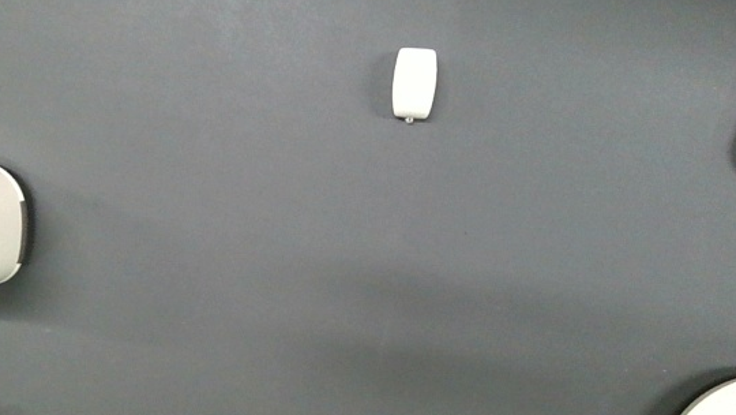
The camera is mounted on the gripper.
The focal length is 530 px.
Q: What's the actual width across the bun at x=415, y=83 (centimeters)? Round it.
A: Close to 4 cm.
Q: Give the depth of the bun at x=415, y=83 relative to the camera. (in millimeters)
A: About 480 mm.
